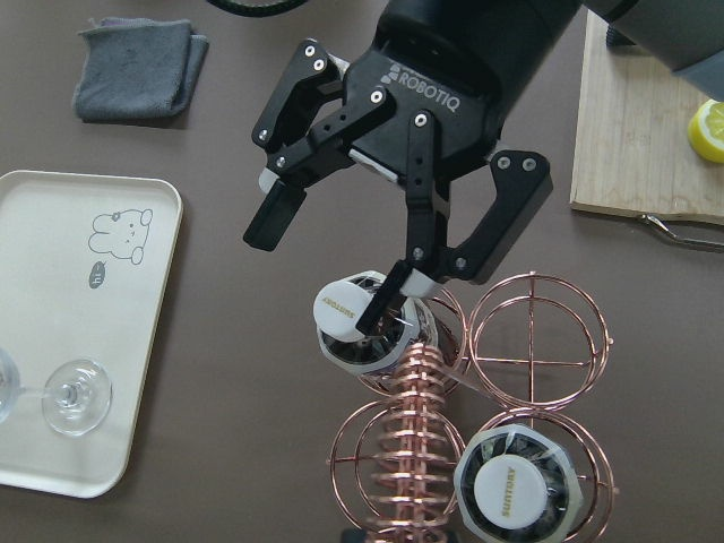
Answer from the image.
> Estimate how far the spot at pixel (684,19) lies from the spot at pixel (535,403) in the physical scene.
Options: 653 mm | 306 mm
306 mm
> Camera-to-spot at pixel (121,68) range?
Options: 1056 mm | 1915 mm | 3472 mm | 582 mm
582 mm
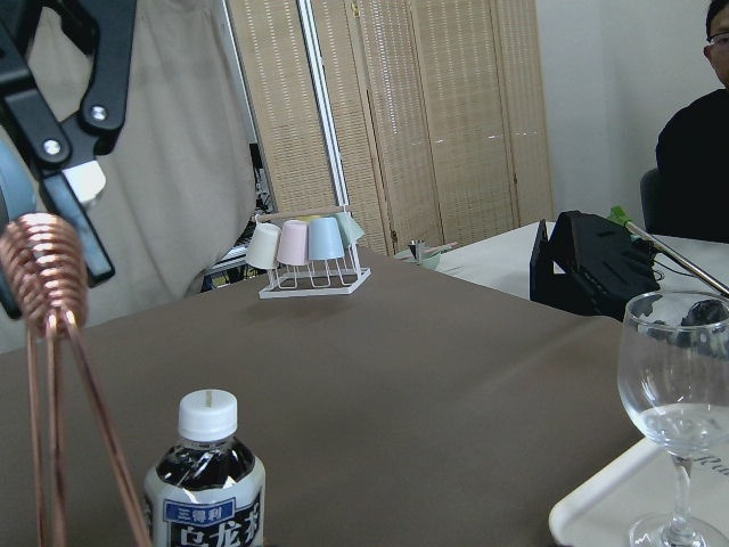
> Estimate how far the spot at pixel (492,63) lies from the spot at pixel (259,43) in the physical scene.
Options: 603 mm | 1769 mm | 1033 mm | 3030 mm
1033 mm
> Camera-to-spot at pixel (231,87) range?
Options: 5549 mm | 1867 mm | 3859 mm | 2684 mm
1867 mm
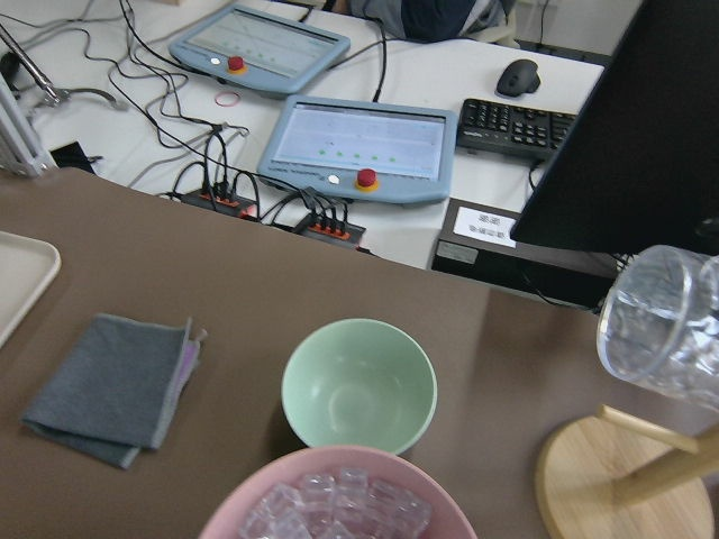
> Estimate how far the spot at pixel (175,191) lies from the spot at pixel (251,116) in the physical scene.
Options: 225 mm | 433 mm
225 mm
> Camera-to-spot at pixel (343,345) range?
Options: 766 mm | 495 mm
495 mm
